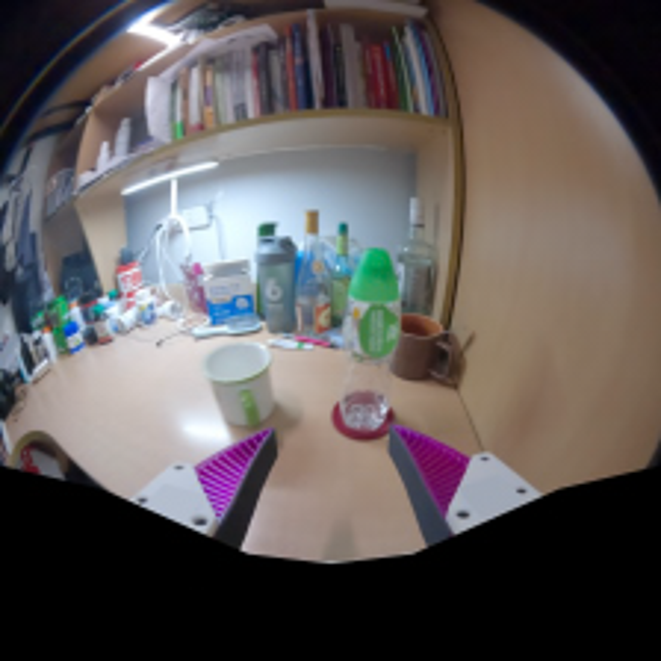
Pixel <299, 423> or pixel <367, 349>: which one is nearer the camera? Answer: pixel <367, 349>
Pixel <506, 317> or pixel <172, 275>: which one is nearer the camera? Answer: pixel <506, 317>
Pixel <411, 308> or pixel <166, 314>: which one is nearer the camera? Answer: pixel <411, 308>
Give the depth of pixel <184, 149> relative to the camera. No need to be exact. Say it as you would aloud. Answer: thirty-six centimetres
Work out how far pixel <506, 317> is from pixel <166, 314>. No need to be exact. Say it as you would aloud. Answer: eighty-two centimetres
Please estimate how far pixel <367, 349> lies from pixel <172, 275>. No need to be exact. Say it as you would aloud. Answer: eighty-three centimetres
